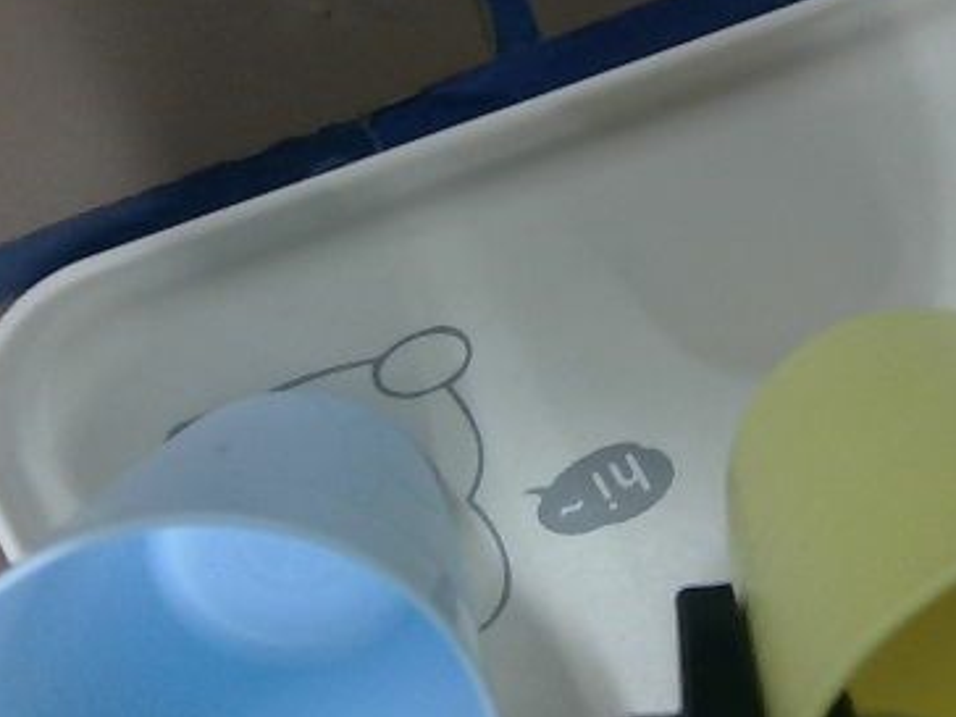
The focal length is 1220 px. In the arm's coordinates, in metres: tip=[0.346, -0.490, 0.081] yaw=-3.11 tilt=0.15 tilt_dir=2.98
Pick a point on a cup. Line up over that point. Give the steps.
Cup: pixel (235, 660)
Where the gripper would land: (656, 457)
Gap right in the image ~ -0.081 m
Gap up in the image ~ -0.030 m
Image right, in the arm's axes = (cos(yaw), sin(yaw)) = (cos(-3.11), sin(-3.11)) = (-1.000, -0.032)
Image up, in the arm's axes = (-sin(yaw), cos(yaw)) = (0.032, -1.000)
Move = gap right * image right + gap up * image up = -0.081 * (-1.000, -0.032) + (-0.030) * (0.032, -1.000) = (0.080, 0.033) m
Goal = tip + move = (0.346, -0.490) + (0.080, 0.033) = (0.426, -0.457) m
Distance to move = sqrt(0.080**2 + 0.033**2) = 0.087 m
Already lined up (within 0.02 m)? 0.087 >= 0.02, so no
